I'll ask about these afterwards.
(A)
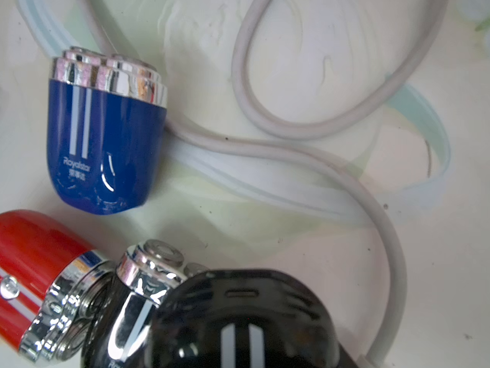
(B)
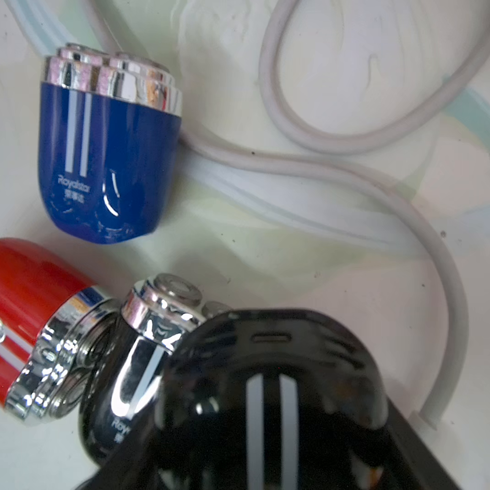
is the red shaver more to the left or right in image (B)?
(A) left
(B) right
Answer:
A
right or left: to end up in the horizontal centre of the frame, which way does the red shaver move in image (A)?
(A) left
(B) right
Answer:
B
